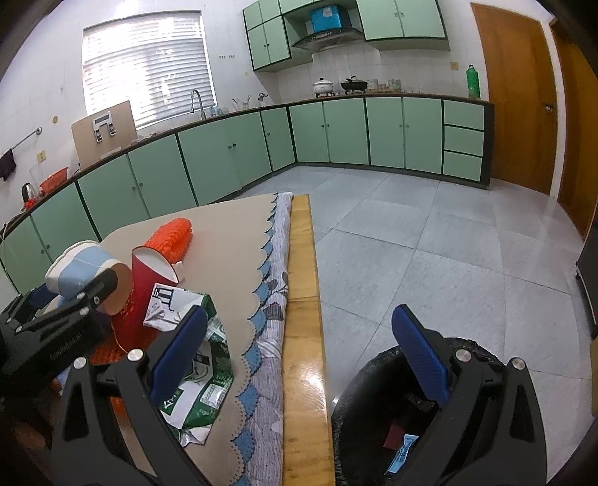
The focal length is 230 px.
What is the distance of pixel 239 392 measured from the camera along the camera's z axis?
0.457 feet

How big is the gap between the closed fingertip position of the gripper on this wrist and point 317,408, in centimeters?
8.2

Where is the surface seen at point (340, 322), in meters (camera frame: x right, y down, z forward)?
(0.141, 0.275, 0.765)

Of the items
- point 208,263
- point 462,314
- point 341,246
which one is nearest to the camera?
point 208,263

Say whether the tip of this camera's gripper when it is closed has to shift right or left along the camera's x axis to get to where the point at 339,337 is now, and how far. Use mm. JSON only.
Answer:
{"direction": "right", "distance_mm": 130}

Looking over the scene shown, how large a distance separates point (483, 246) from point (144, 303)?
4.436 ft

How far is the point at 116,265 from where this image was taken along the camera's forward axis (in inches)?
5.75

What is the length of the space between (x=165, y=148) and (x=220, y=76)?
1364 millimetres

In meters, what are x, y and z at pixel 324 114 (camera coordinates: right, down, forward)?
(0.252, -1.338, 2.083)

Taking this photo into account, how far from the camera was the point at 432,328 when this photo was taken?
0.654 meters

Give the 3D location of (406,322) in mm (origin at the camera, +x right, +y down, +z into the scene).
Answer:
(48, 36, 92)

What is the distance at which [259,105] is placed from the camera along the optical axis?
2.542 m

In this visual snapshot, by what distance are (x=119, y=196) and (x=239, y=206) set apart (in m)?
1.459

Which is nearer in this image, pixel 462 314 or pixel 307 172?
pixel 462 314

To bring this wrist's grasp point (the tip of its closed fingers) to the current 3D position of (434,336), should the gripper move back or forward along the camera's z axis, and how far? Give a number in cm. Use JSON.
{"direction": "back", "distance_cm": 5.3}

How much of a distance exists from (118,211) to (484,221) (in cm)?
250.6

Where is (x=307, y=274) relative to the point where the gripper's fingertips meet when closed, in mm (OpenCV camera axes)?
(7, -1, 131)

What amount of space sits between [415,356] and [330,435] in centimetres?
9.4

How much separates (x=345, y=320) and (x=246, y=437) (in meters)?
0.703

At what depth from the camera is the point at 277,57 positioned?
2.031 metres

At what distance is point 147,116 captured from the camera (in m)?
1.590

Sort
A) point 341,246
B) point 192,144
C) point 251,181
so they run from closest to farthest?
point 341,246 < point 192,144 < point 251,181

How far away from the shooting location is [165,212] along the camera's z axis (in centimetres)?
158.1

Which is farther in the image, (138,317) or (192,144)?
(192,144)

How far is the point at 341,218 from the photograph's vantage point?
1.394 meters

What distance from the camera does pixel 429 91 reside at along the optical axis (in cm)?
168.1

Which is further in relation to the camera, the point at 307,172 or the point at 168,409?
the point at 307,172
